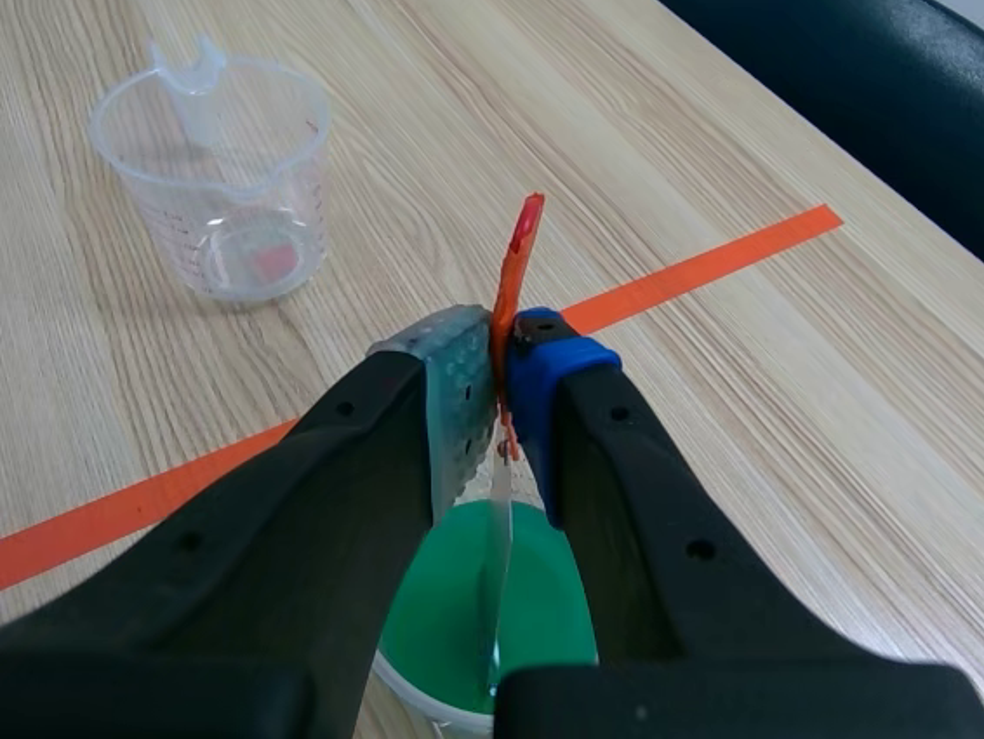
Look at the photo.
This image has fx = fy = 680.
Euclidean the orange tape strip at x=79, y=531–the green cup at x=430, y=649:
14.5 cm
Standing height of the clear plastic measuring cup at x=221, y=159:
8.6 cm
